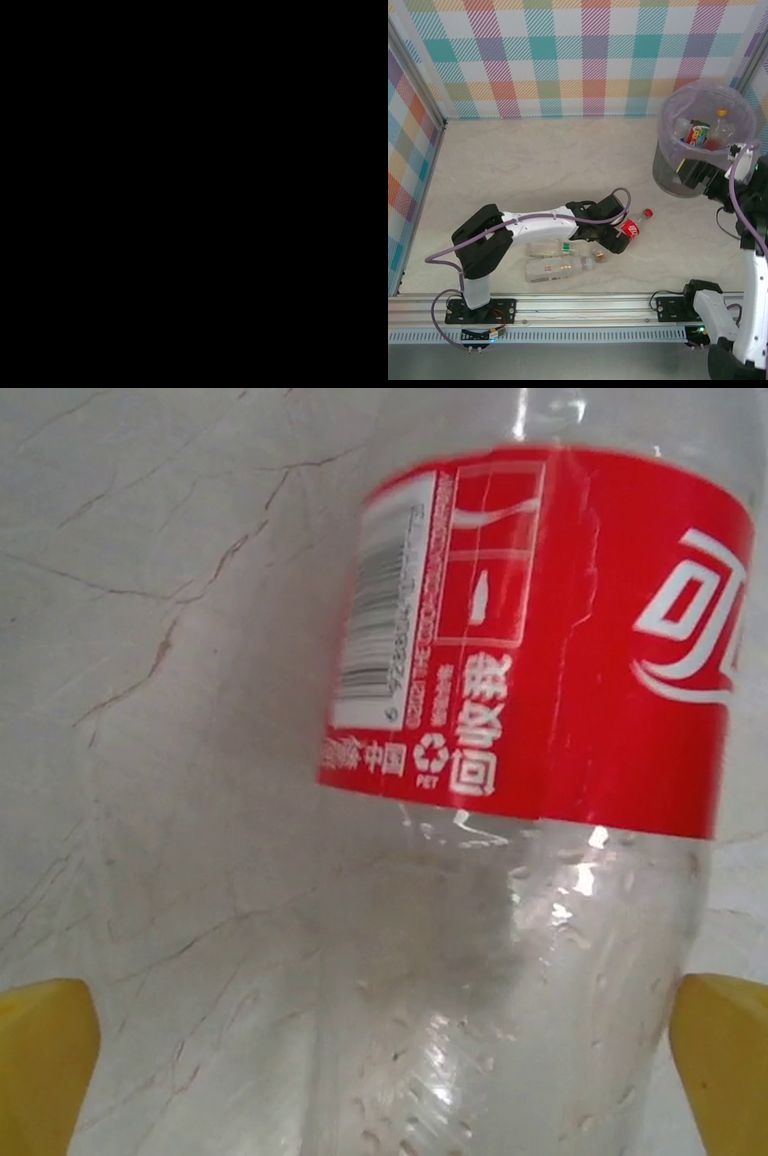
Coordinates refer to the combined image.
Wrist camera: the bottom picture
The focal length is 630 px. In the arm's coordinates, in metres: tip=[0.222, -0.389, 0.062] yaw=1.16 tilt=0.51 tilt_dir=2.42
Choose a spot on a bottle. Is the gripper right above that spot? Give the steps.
Bottle: at (546, 708)
Going straight down, the gripper lands at: (381, 1011)
Error right in the picture ≈ 0.016 m
Error up in the picture ≈ 0.043 m
Picture right, in the arm's axes = (cos(yaw), sin(yaw)) = (cos(1.16), sin(1.16)) = (0.399, 0.917)
Picture up, in the arm's axes = (-sin(yaw), cos(yaw)) = (-0.917, 0.399)
Move = error right · picture right + error up · picture up = 0.016 · (0.399, 0.917) + 0.043 · (-0.917, 0.399) = (-0.033, 0.032) m
New position = tip + move = (0.222, -0.389) + (-0.033, 0.032) = (0.189, -0.357) m
Distance to move = √((-0.033)² + 0.032²) = 0.046 m
Lined up (within 0.02 m)? 0.046 ≥ 0.02, so no
